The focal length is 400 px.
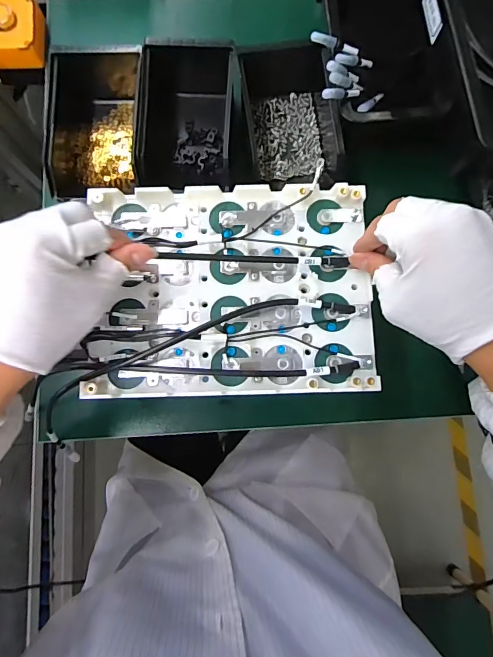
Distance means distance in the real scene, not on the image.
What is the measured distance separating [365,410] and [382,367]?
0.055 meters

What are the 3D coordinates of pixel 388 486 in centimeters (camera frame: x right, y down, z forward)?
(43.9, 48.7, 122.8)

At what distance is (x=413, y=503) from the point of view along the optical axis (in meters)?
1.187

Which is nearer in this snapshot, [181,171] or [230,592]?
[230,592]

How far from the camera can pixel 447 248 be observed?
0.244 m

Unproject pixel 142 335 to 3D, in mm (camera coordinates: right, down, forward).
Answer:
(-85, 6, 324)

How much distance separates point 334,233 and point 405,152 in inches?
9.10

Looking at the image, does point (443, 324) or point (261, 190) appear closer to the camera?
point (443, 324)

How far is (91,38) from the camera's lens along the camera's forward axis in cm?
55.1

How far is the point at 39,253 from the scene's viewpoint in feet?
0.769

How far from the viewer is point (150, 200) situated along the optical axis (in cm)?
34.2

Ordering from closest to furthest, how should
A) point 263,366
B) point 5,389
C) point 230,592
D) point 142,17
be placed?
1. point 5,389
2. point 263,366
3. point 230,592
4. point 142,17

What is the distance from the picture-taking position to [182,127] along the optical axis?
0.513 metres

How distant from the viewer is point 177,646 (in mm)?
291

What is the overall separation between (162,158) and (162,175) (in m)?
0.022

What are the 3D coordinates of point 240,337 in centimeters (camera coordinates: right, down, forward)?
(-0.5, 0.7, 32.8)

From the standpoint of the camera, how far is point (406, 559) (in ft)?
3.854

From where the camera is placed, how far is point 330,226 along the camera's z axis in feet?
1.133

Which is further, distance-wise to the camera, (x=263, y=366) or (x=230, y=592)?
(x=230, y=592)

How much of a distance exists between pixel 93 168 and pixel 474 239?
0.449 metres

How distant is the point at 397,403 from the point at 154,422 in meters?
0.286

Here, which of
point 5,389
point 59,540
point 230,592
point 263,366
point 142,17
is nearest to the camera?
point 5,389

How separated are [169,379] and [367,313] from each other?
0.172 meters
